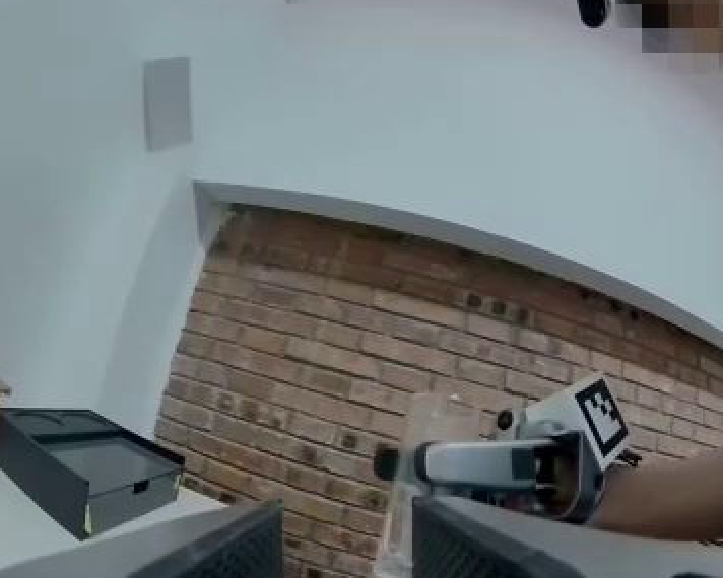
Please compute the straight-line distance between the cup seen at column 415, row 461 and the spot at column 321, row 305.
Answer:
24.0 in
What is the Euclidean distance between the spot at column 177, row 479 and the spot at column 122, row 205?
Answer:
25.5 in
Which is the more distant of the spot at column 321, row 305 and the cup seen at column 415, row 461?
Answer:
the spot at column 321, row 305
Compute the depth of the spot at column 618, row 276 in camera coordinates.
Answer:
24.3 in
Depth to the spot at column 254, row 374, please.
Answer:
27.0 in
